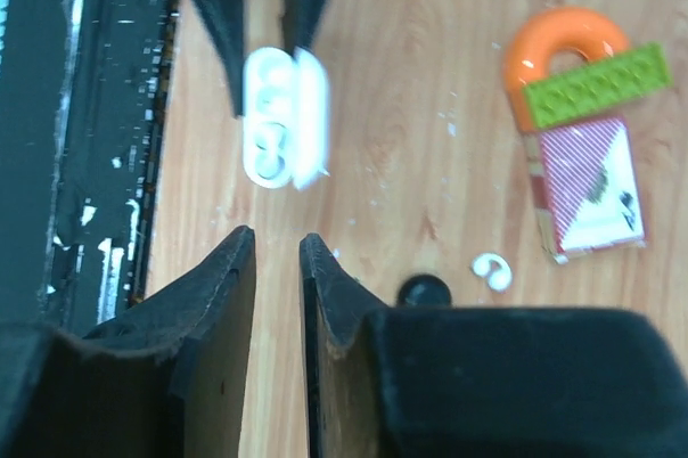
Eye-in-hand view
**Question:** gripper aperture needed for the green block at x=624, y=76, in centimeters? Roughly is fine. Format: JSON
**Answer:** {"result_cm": 3}

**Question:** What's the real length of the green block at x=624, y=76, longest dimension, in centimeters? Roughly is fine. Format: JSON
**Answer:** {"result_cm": 10}

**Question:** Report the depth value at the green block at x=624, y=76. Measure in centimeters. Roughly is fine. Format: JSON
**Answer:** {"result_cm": 33}

